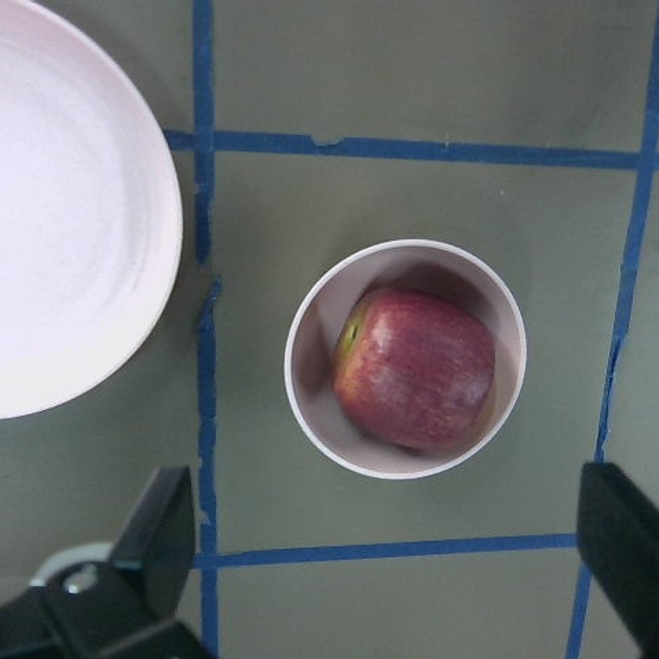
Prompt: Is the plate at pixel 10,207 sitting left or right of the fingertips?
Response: Going by the photo, left.

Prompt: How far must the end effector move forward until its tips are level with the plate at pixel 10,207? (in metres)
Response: 0.166 m in the pointing direction.

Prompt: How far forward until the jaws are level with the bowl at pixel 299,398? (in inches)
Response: Something like 5.8 in.

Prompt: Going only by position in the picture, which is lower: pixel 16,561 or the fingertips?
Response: Pixel 16,561 is lower in the picture.

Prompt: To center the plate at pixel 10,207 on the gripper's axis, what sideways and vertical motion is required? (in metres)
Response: You'd move 0.174 m to the left and 0.064 m up.

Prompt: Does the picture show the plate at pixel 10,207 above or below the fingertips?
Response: The plate at pixel 10,207 appears above the fingertips in the picture.

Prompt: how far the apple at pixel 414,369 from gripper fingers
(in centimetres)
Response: Around 13.7 cm, I'd say.

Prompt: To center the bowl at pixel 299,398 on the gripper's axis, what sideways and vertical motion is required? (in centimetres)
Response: Aligning the claw with the bowl at pixel 299,398 in the gripper frame takes 3.3 cm to the left and 2.6 cm down.

